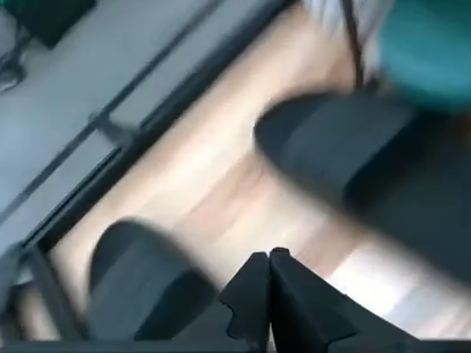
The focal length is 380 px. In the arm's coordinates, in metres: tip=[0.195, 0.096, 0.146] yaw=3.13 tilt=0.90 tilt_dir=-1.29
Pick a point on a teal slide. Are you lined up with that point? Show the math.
Teal slide: at (466, 41)
Going straight down, the gripper lands at: (333, 344)
Offset right in the picture ~ 0.109 m
Offset up in the picture ~ 0.157 m
Picture right, in the arm's axes = (cos(yaw), sin(yaw)) = (cos(3.13), sin(3.13)) = (-1.000, 0.012)
Picture up, in the arm's axes = (-sin(yaw), cos(yaw)) = (-0.012, -1.000)
Move = offset right * picture right + offset up * picture up = 0.109 * (-1.000, 0.012) + 0.157 * (-0.012, -1.000) = (-0.111, -0.156) m
Goal = tip + move = (0.195, 0.096) + (-0.111, -0.156) = (0.084, -0.060) m
Length of the move = sqrt((-0.111)**2 + (-0.156)**2) = 0.191 m
Lined up (within 0.02 m)? 0.191 >= 0.02, so no
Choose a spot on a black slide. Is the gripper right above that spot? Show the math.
Black slide: at (367, 152)
Going straight down, the gripper lands at: (333, 344)
Offset right in the picture ~ 0.041 m
Offset up in the picture ~ 0.098 m
Picture right, in the arm's axes = (cos(yaw), sin(yaw)) = (cos(3.13), sin(3.13)) = (-1.000, 0.012)
Picture up, in the arm's axes = (-sin(yaw), cos(yaw)) = (-0.012, -1.000)
Move = offset right * picture right + offset up * picture up = 0.041 * (-1.000, 0.012) + 0.098 * (-0.012, -1.000) = (-0.042, -0.098) m
Goal = tip + move = (0.195, 0.096) + (-0.042, -0.098) = (0.153, -0.002) m
Length of the move = sqrt((-0.042)**2 + (-0.098)**2) = 0.107 m
Lined up (within 0.02 m)? 0.107 >= 0.02, so no
